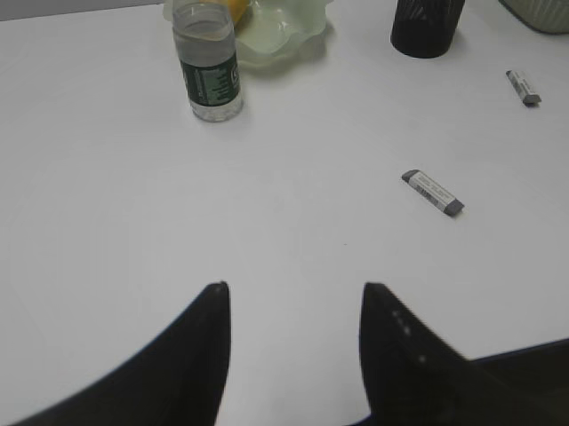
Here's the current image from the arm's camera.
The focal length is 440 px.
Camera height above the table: 13.5 in.
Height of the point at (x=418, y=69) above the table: 0.0 in.
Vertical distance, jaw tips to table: 9.0 in.
